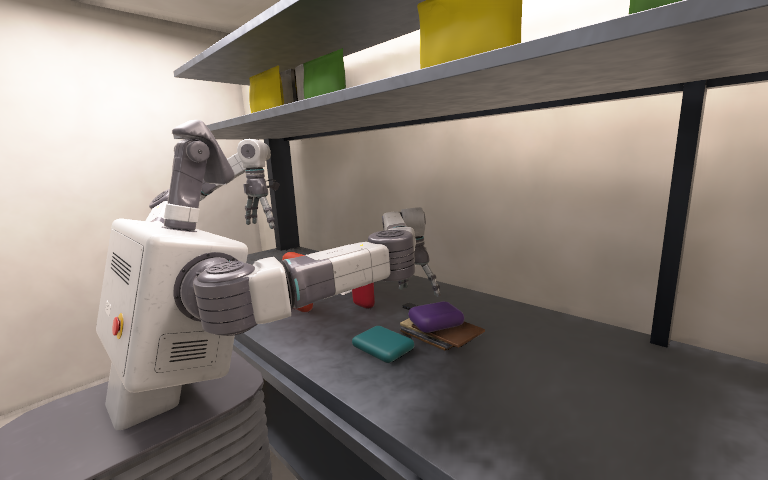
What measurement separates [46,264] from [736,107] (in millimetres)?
3070

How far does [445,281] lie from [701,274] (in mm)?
902

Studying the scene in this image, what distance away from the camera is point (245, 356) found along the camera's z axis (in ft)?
3.809

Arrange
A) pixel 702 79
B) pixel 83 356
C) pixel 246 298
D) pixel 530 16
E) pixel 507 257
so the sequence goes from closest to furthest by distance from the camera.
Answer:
pixel 246 298 < pixel 702 79 < pixel 530 16 < pixel 507 257 < pixel 83 356

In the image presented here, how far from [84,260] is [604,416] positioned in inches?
105.47

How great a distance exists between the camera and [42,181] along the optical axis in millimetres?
1986

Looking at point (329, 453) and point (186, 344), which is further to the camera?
point (329, 453)

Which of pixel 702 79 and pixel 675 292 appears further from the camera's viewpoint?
pixel 675 292

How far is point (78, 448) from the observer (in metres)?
0.649

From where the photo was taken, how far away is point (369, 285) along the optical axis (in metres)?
1.296

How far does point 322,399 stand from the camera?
0.894 meters

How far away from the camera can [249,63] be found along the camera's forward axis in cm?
163.8

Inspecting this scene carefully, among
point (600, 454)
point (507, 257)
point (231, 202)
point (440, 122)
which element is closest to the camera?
point (600, 454)

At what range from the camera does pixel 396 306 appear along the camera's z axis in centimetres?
134.5

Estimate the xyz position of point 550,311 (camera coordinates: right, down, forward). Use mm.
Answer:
(578, 248, 1244)

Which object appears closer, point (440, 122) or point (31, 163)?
point (440, 122)

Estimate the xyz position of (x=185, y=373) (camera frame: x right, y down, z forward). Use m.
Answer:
(-0.367, 0.247, 0.662)

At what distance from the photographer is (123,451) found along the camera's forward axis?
0.640m

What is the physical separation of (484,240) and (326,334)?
0.750 metres

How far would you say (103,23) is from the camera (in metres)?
2.085

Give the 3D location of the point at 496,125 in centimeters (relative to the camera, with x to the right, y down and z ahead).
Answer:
(42.5, -43.3, 135.5)

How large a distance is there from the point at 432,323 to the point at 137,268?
0.726 metres

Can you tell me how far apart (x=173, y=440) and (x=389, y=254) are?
54.4 centimetres
